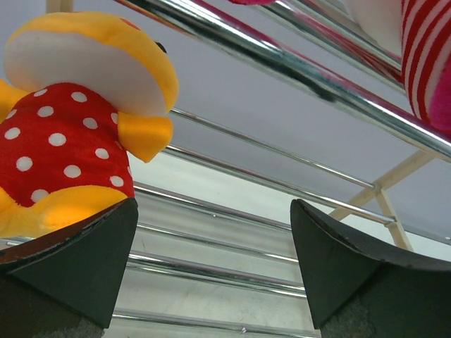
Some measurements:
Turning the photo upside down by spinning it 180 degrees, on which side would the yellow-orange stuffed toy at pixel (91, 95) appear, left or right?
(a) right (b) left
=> (a) right
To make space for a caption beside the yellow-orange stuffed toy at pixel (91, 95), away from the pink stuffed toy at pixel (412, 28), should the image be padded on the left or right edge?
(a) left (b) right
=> (a) left
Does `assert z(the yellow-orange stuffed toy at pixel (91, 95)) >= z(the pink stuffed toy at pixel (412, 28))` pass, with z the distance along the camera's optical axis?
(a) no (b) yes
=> (b) yes
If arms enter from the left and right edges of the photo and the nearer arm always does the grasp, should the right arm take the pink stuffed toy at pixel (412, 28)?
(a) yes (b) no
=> (a) yes
